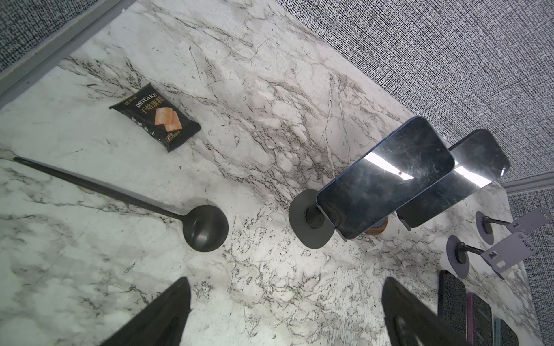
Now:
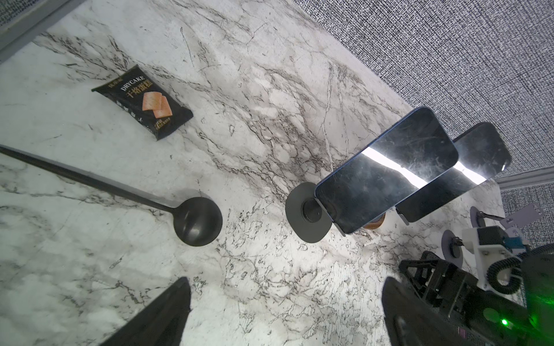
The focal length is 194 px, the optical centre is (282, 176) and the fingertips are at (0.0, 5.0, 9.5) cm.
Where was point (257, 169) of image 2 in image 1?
[261, 177]
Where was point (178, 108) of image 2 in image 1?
[187, 122]
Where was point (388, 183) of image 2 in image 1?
[387, 190]
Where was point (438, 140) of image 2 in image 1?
[434, 148]
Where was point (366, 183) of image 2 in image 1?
[366, 190]
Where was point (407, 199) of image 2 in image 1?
[408, 204]
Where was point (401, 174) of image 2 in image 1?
[400, 181]
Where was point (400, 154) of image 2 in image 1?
[397, 161]
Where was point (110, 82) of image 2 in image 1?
[126, 100]
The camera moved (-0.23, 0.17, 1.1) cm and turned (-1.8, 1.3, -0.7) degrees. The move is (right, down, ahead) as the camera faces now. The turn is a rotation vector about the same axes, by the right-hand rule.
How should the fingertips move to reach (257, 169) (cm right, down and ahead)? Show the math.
Same point in image 1: (261, 177)
Lens distortion: small
Corrected for the turn = (261, 177) rotated by (1.8, -1.3, 0.7) degrees = (257, 171)
Parallax in y = 171 - 169 = 2 px, too small to triangulate
Depth ≈ 26.7 cm
Right of the camera ≈ -3.5 cm
Down from the camera ≈ -0.8 cm
Offset = (right, down, depth) - fingertips = (-3.5, -0.8, 26.7) - (0.0, 5.0, 9.5) = (-3.5, -5.8, 17.2) cm
Would closing now pinch that exact spot? no
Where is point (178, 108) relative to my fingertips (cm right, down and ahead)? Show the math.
Same point in image 1: (187, 122)
Lens distortion: small
Corrected for the turn = (187, 122) rotated by (1.8, -1.3, 0.7) degrees = (181, 113)
Parallax in y = 113 - 108 = 5 px, too small to triangulate
Depth ≈ 22.3 cm
Right of the camera ≈ -12.0 cm
Down from the camera ≈ -7.3 cm
Offset = (right, down, depth) - fingertips = (-12.0, -7.3, 22.3) - (0.0, 5.0, 9.5) = (-12.0, -12.3, 12.8) cm
Would closing now pinch that exact spot? no
